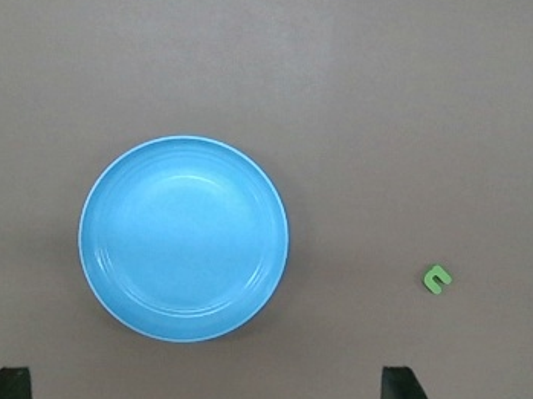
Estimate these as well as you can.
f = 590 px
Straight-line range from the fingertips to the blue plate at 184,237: 41.9 cm.
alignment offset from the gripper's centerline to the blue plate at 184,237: 5.1 cm left, 5.5 cm down.
